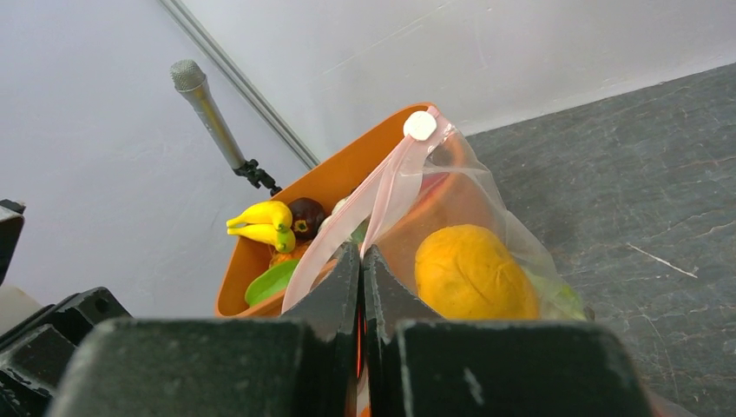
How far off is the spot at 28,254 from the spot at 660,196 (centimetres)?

about 94.0cm

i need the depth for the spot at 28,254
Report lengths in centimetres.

about 63.8cm

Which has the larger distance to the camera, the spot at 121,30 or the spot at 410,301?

the spot at 121,30

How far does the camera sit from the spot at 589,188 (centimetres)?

about 48.1cm

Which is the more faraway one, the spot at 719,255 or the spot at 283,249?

the spot at 283,249

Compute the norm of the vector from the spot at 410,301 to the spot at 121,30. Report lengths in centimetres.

about 94.5cm

